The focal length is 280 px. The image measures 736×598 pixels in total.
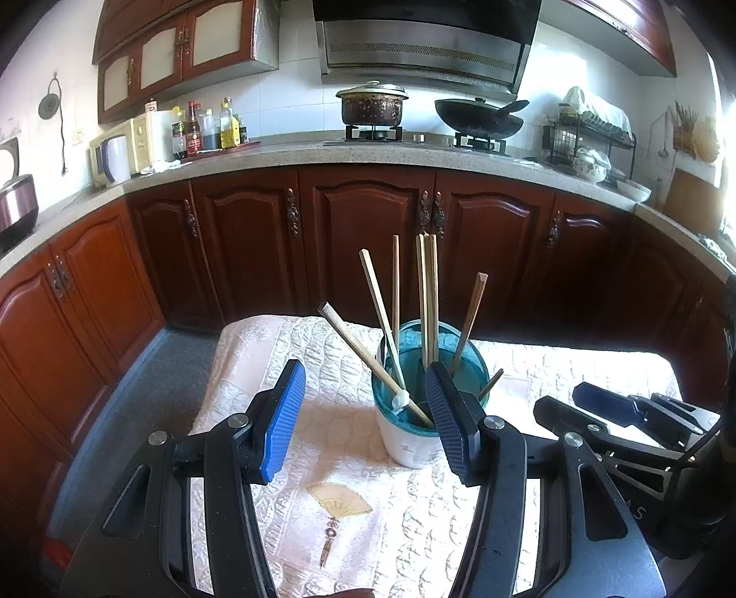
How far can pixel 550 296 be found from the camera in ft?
2.97

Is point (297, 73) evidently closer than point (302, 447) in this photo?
No

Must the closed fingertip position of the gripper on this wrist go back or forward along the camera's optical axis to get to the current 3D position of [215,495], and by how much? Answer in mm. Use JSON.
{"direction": "back", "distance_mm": 81}

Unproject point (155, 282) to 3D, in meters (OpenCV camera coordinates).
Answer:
(-0.955, -0.087, 1.043)

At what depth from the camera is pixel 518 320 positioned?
0.98 m

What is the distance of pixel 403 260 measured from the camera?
897 mm

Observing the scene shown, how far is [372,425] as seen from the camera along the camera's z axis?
34.8 cm

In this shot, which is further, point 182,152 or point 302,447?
point 182,152

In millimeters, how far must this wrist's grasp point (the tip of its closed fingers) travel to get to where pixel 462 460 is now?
68

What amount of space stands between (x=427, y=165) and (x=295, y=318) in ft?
1.81

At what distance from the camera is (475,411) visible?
8.4 cm

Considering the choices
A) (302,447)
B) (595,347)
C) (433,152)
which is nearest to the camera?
(302,447)

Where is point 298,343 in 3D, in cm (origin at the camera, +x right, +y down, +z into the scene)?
(-9.8, 6.3, 41.7)

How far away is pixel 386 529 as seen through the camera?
0.23 meters

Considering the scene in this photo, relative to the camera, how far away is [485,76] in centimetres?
87.3

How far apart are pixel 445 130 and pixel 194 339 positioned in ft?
5.11

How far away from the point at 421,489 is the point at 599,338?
1.13m

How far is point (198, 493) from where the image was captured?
242 mm

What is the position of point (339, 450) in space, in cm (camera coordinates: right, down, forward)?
(-3.0, 18.4, 31.6)

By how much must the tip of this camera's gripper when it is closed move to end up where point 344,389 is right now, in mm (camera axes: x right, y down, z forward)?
(-26, 88, 250)

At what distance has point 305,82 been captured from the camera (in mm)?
1013

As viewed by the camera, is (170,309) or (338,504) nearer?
(338,504)

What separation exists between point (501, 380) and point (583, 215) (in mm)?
763

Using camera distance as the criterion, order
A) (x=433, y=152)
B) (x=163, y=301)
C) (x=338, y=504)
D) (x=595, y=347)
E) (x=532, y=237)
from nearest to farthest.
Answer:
(x=338, y=504) < (x=433, y=152) < (x=532, y=237) < (x=595, y=347) < (x=163, y=301)

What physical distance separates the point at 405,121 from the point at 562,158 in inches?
30.24

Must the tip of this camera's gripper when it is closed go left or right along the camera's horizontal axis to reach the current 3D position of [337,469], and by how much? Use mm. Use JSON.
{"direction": "left", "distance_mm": 31}

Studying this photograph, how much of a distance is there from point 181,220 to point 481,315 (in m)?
1.17
